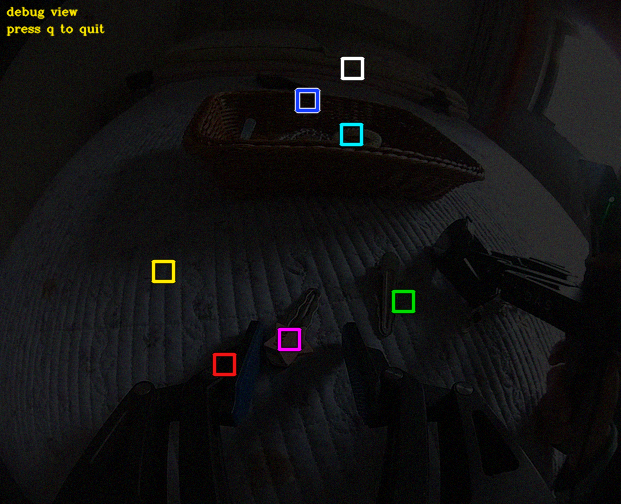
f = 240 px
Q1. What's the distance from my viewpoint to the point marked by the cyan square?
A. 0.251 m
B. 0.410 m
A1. A.

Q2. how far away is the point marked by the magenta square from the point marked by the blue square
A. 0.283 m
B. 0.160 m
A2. A.

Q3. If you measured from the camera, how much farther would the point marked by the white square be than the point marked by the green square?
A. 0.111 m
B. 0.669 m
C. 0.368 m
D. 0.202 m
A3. B.

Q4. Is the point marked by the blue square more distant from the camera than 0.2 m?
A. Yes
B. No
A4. A.

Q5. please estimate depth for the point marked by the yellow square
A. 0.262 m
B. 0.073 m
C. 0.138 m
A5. C.

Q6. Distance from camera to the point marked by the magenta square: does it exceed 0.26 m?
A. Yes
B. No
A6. B.

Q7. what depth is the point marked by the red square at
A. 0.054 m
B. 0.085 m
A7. B.

